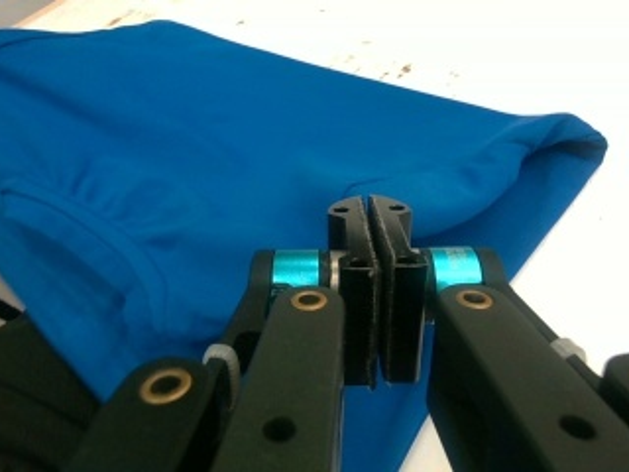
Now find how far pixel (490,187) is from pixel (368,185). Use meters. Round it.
approx 0.05 meters
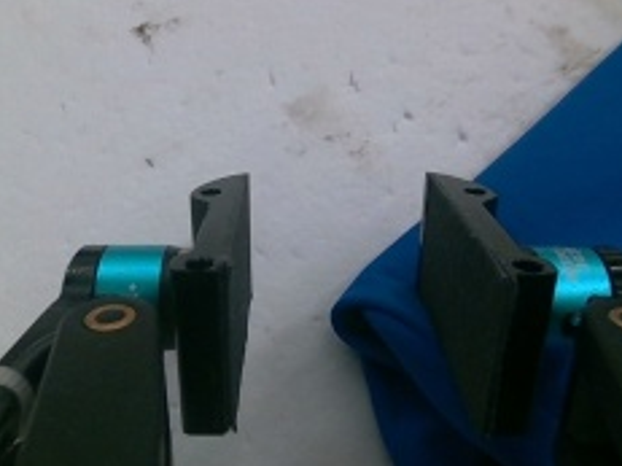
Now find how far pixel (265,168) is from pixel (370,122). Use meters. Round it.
approx 0.03 meters
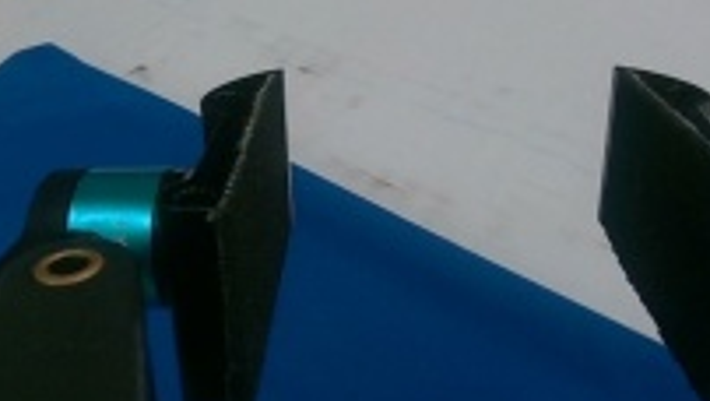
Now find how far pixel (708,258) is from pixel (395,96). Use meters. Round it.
approx 0.21 meters
